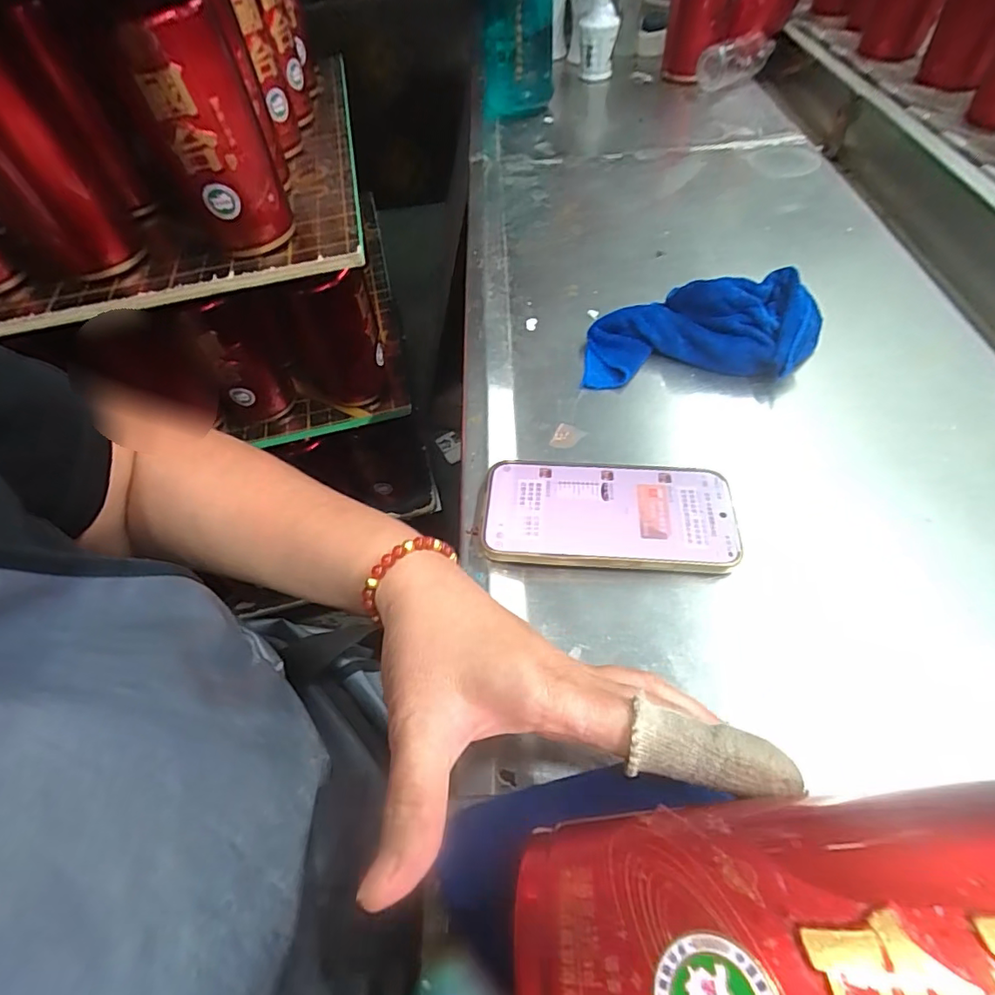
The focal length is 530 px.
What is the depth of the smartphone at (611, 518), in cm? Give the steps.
Edges: (482, 516), (739, 528)
True size across the line of sight ~ 16.7 cm
Apparent size = sqrt((739 - 482)**2 + (528 - 516)**2) = 257 px
Distance = focal length * true size / apparent size = 530 * 16.7 / 257 = 34.4 cm
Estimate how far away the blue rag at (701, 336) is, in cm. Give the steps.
Edges: (584, 354), (823, 318)
True size across the line of sight ~ 19.5 cm
Apparent size = sqrt((823 - 584)**2 + (354 - 318)**2) = 242 px
Distance = focal length * true size / apparent size = 530 * 19.5 / 242 = 42.7 cm
